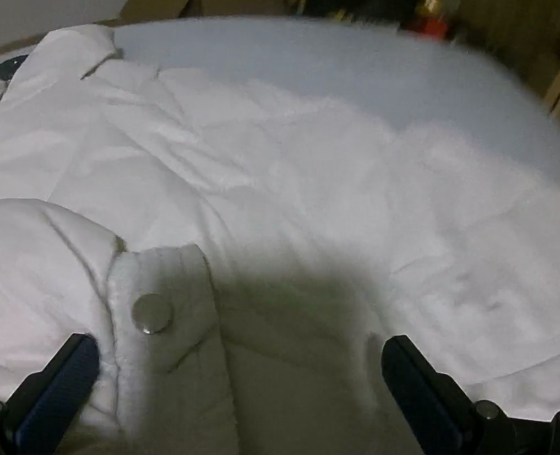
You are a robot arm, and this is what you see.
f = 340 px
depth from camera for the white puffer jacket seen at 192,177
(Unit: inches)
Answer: 6.4in
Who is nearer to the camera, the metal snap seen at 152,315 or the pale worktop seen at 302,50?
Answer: the metal snap
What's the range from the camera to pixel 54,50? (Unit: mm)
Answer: 214mm
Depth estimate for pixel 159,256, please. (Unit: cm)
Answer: 12.7cm
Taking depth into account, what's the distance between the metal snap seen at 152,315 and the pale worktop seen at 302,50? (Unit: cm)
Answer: 31.1cm
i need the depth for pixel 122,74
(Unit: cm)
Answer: 21.9cm
